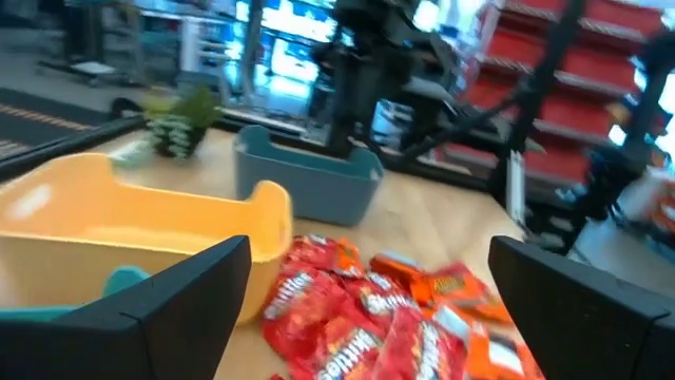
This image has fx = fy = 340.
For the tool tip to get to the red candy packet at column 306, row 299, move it 4.1 cm left, 13.4 cm down and 15.4 cm forward.
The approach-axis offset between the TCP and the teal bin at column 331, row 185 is 31.6 cm.
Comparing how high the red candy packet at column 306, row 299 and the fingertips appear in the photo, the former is lower.
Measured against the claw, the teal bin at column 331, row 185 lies left.
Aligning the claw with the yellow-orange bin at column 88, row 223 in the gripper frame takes 25.6 cm left and 8.3 cm down.
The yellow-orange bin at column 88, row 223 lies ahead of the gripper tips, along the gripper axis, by 20.1 cm.
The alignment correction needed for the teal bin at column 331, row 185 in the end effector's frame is 2.2 cm left and 8.3 cm down.
